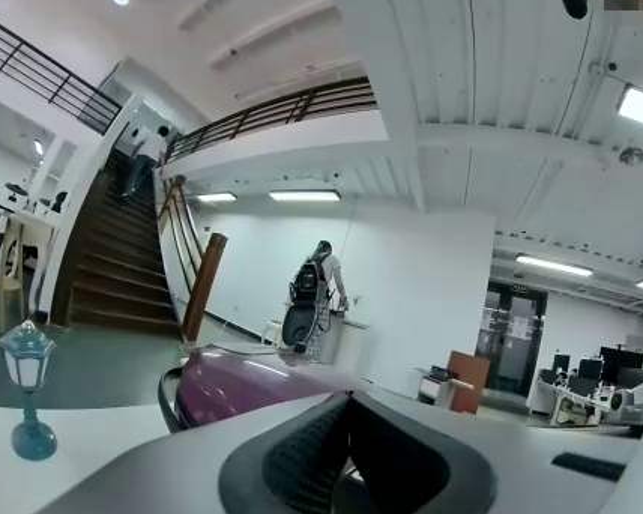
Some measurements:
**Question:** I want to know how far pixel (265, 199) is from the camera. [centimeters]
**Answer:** 443.2 cm

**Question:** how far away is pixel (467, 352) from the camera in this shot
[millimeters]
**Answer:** 2133 mm

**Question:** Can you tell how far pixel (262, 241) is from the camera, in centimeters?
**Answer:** 410.3 cm

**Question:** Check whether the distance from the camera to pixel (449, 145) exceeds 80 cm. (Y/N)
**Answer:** Y

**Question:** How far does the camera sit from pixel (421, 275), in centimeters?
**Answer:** 265.3 cm

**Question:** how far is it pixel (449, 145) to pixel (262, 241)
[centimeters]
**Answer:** 330.1 cm

